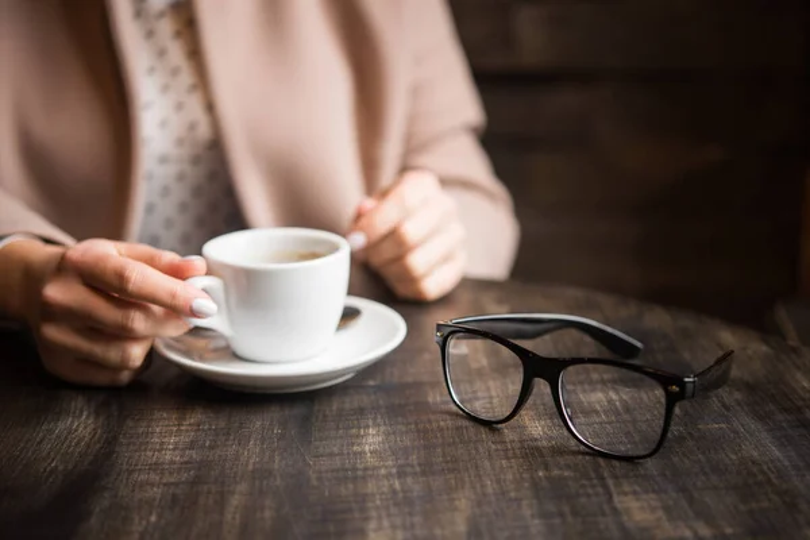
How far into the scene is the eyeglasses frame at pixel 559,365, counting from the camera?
I'd estimate 0.74 metres.
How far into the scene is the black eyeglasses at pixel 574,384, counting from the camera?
I'd estimate 0.79 metres.
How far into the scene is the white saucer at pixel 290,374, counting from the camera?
I'd estimate 0.76 metres.
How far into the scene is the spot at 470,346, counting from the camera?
I'd estimate 0.85 metres.
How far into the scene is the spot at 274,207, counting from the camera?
I'd estimate 1.06 metres.
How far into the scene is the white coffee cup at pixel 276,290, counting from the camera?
I'd estimate 0.77 metres.
